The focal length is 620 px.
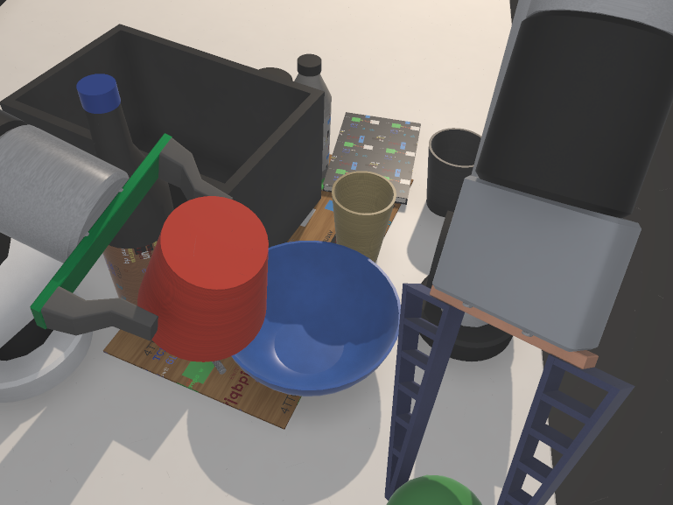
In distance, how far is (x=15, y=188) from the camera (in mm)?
325

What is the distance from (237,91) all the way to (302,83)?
81 mm

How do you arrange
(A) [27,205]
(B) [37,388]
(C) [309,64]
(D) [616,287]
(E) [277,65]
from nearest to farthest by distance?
(D) [616,287]
(A) [27,205]
(B) [37,388]
(C) [309,64]
(E) [277,65]

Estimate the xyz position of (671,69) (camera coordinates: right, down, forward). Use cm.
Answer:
(13.3, -7.3, 24.9)

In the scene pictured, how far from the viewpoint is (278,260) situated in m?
0.70

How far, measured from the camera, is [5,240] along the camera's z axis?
563 millimetres

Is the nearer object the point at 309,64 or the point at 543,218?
the point at 543,218

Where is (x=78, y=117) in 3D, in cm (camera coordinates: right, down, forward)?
(-32.6, -17.0, 78.4)

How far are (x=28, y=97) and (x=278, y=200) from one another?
305 millimetres

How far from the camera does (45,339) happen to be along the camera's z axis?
64.3 centimetres

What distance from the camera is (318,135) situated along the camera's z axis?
0.75m

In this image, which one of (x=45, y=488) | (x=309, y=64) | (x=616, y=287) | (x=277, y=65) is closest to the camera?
(x=616, y=287)

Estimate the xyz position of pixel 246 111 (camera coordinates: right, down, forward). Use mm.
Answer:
(-114, -178, 787)

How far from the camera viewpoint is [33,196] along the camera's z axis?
325 millimetres

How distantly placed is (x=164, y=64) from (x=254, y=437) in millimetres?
482

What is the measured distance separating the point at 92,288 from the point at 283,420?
288 millimetres

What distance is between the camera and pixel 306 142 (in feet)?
2.40

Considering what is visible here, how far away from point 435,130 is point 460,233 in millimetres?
689

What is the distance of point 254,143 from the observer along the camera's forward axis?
2.693 feet

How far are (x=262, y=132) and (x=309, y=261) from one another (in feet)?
0.64

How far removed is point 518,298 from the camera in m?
0.28

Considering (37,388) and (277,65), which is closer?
(37,388)

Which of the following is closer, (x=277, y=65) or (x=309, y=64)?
(x=309, y=64)
